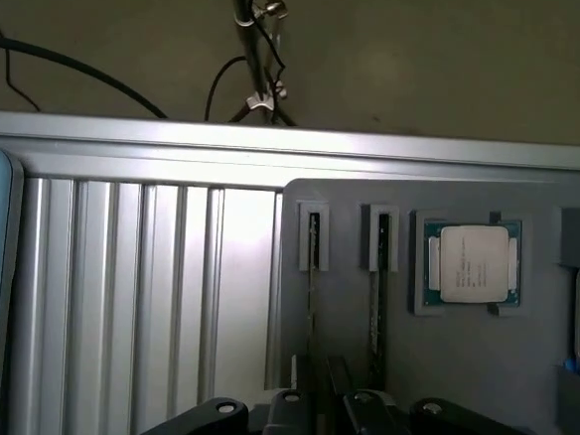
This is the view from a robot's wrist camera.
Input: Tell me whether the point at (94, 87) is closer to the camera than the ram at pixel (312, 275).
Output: No
